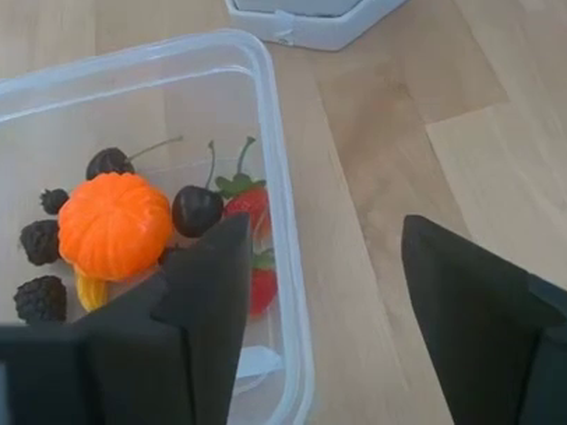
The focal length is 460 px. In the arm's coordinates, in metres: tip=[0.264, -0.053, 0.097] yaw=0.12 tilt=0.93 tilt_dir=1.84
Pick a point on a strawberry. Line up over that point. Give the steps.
Strawberry: pixel (242, 189)
Spot straight below the gripper: (352, 342)
Offset right in the picture ≈ -0.047 m
Offset up in the picture ≈ 0.068 m
Picture right, in the arm's axes = (cos(yaw), sin(yaw)) = (cos(0.12), sin(0.12)) = (0.993, 0.120)
Picture up, in the arm's axes = (-sin(yaw), cos(yaw)) = (-0.120, 0.993)
Move = offset right * picture right + offset up * picture up = -0.047 * (0.993, 0.120) + 0.068 * (-0.120, 0.993) = (-0.055, 0.062) m
Goal = tip + move = (0.264, -0.053) + (-0.055, 0.062) = (0.209, 0.009) m
Distance to move = sqrt((-0.055)^2 + 0.062^2) = 0.083 m
Lined up before moving (within 0.02 m)? 0.083 >= 0.02, so no
